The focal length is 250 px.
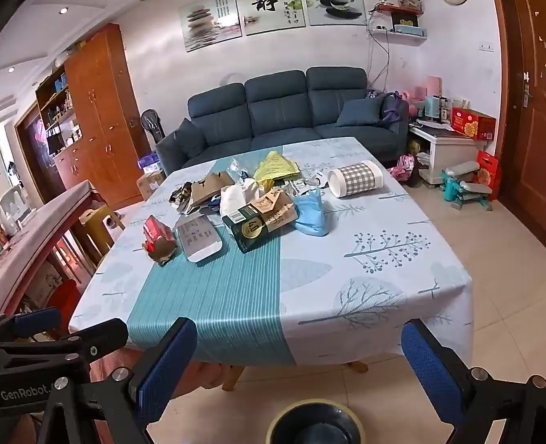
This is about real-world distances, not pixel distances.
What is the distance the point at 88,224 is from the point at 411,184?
8.242 feet

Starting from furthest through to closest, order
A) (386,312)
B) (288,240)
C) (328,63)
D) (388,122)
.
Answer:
(328,63), (388,122), (288,240), (386,312)

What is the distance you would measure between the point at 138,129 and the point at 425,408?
3.149 m

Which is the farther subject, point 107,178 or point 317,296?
point 107,178

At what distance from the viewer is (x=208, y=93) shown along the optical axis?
206.3 centimetres

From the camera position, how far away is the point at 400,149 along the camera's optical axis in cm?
181.5

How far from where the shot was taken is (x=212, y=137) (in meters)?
2.160

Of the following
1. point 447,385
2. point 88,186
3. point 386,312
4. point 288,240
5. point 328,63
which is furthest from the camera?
point 328,63

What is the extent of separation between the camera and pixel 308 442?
53.0 cm

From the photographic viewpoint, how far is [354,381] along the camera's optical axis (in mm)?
718

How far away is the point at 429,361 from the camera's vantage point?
6.9 cm

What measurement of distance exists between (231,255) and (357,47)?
2.713 meters

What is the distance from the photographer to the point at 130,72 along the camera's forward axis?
198.8 centimetres

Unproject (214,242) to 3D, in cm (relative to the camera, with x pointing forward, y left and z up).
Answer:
(30.7, 7.5, -2.4)

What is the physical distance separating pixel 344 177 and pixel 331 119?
203.6 cm

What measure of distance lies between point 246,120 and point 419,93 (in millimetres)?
1900

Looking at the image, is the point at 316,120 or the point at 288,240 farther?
the point at 316,120

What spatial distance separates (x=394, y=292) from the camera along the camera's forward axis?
0.642 ft

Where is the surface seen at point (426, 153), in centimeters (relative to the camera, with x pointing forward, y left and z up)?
(184.0, -133.5, 65.6)

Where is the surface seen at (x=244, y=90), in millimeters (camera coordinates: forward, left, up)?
(2098, 285, 1247)

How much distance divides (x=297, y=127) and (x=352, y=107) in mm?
534

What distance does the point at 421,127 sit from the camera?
1696 mm

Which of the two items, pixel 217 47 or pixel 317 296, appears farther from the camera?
pixel 217 47
